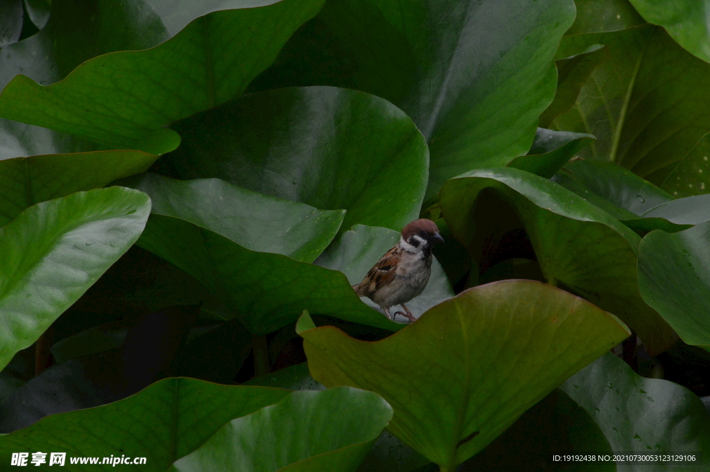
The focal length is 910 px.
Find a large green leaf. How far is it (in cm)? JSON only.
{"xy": [239, 246], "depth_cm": 81.7}
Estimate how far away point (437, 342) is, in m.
0.74
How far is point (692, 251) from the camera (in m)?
0.92
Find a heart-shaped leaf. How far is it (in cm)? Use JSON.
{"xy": [466, 362], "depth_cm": 75.0}
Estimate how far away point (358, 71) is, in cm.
108.9
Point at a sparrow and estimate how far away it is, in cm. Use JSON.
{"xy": [402, 269], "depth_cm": 99.7}
